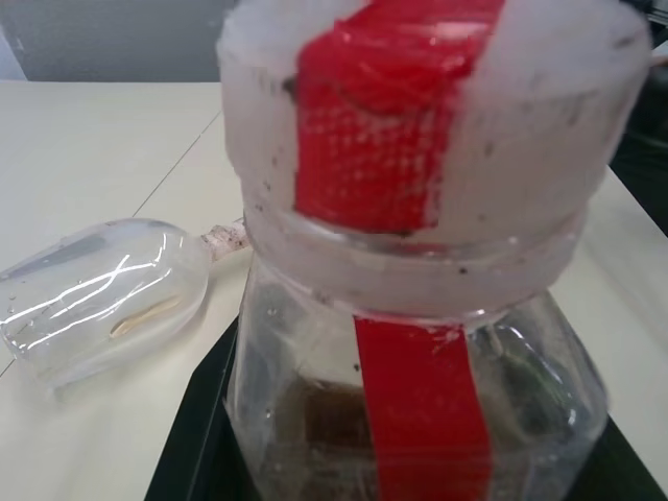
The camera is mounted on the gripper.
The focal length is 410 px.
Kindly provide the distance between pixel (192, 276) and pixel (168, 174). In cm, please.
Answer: Around 19.0 centimeters, point to point.
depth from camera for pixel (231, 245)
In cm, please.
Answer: Its depth is about 25.1 centimeters.
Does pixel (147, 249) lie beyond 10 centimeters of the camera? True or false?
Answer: true
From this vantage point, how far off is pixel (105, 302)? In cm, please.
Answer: 20.9 centimeters from the camera.
